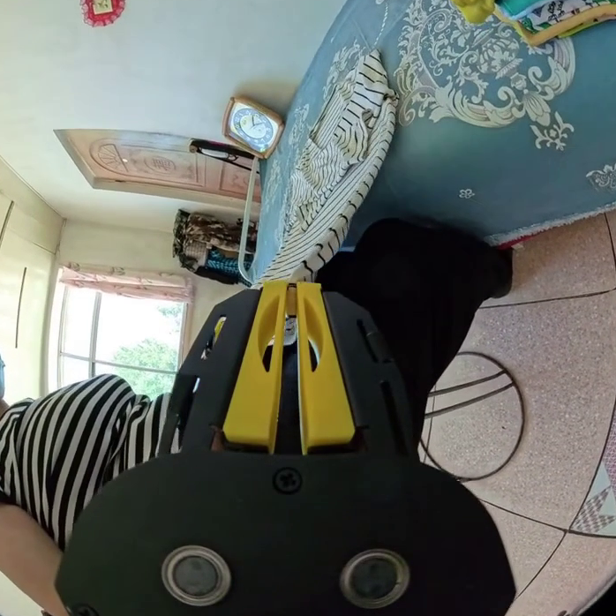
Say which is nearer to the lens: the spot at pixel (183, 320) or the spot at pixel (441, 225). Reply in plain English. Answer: That would be the spot at pixel (441, 225).
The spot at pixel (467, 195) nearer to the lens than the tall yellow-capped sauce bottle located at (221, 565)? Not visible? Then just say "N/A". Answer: N/A
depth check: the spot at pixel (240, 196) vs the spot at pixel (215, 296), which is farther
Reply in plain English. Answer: Farther: the spot at pixel (215, 296)
